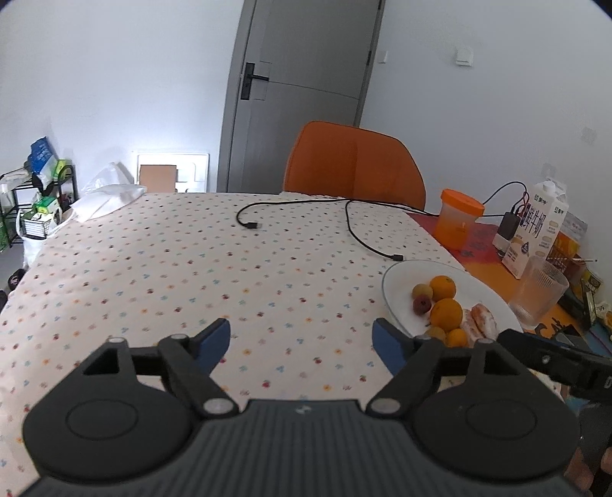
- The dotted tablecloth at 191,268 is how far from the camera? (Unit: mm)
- Approx. 337 mm.
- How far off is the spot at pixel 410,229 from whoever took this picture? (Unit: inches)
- Approx. 22.8 in.
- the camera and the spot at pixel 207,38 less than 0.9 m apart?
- No.
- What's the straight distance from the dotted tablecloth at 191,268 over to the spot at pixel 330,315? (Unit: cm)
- Approx. 17.8 cm.
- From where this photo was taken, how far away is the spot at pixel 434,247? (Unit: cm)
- Approx. 51.8 cm.
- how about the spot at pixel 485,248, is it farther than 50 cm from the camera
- Yes.
